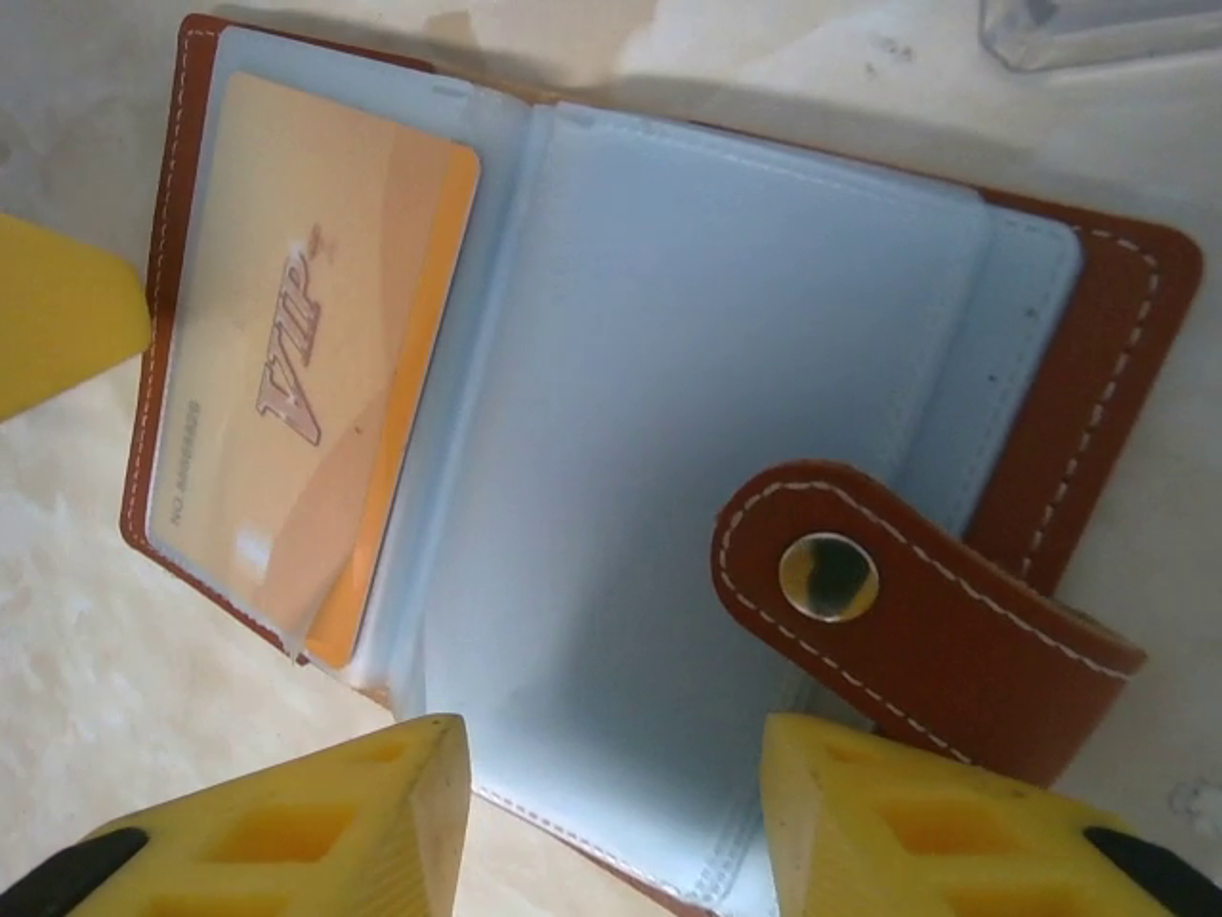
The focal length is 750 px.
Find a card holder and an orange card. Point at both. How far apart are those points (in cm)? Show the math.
Card holder: at (673, 816), depth ≈ 10.0 cm
Orange card: at (329, 220), depth ≈ 11.4 cm
Difference across the image ≈ 9.9 cm
Depth difference = 11.4 − 10.0 = 1.4 cm
Distance = √(difference across the image² + depth difference²) = √(9.9² + 1.4²) = 10.0 cm
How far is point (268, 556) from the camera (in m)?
0.130
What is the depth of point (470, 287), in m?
0.105
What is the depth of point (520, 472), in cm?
10.5
